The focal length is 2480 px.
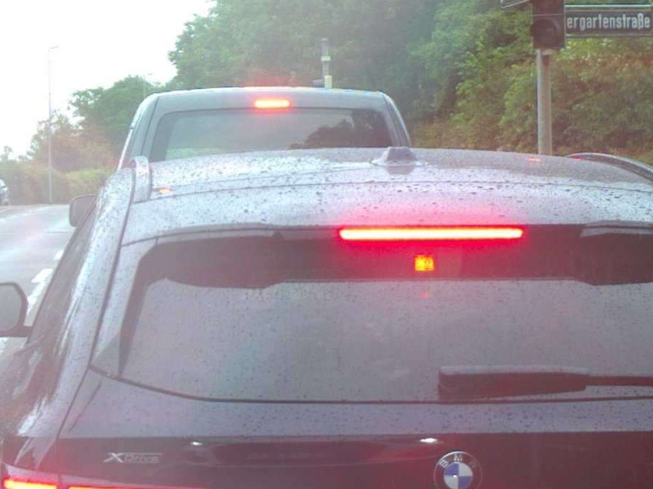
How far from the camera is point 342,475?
419 cm

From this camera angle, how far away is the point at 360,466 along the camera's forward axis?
13.7 feet

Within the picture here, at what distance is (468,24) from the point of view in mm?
59981

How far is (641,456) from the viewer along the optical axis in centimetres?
420
